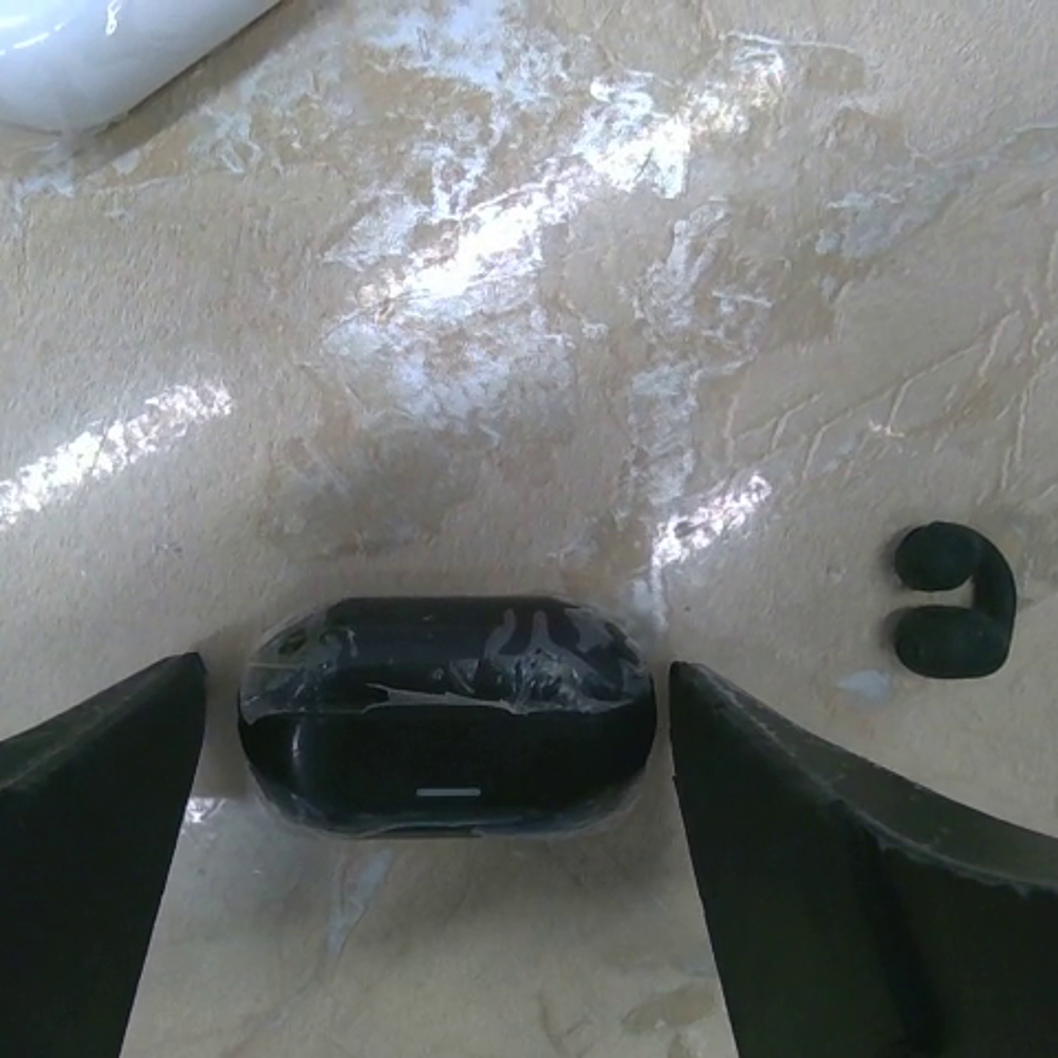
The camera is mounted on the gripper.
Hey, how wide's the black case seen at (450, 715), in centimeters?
The real width of the black case seen at (450, 715) is roughly 3.7 cm.
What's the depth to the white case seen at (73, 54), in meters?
The white case seen at (73, 54) appears at a camera distance of 0.116 m.
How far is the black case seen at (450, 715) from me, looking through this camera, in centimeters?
The camera sees the black case seen at (450, 715) at a depth of 12.8 cm.
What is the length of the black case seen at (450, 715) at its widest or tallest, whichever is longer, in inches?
The longest side of the black case seen at (450, 715) is approximately 2.5 in.
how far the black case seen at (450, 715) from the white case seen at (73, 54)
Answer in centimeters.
The white case seen at (73, 54) lies at a distance from the black case seen at (450, 715) of about 10.6 cm.
